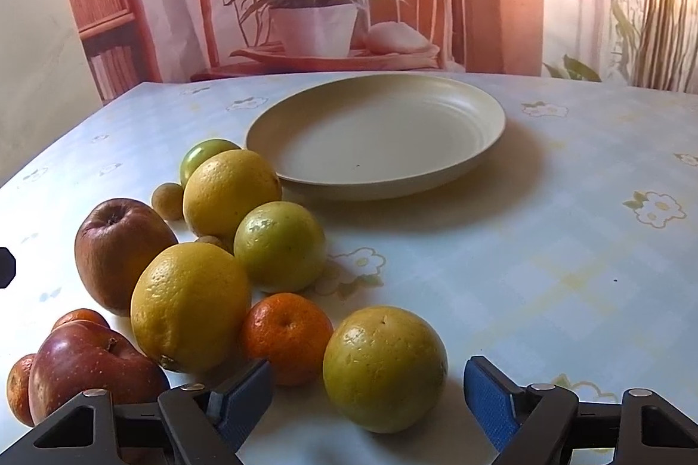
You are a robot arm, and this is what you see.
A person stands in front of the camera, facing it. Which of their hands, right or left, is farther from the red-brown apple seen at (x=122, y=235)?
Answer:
Left.
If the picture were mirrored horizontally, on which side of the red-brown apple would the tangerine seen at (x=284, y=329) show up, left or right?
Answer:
Left.
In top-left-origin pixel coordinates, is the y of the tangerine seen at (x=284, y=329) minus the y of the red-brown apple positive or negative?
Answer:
Positive.
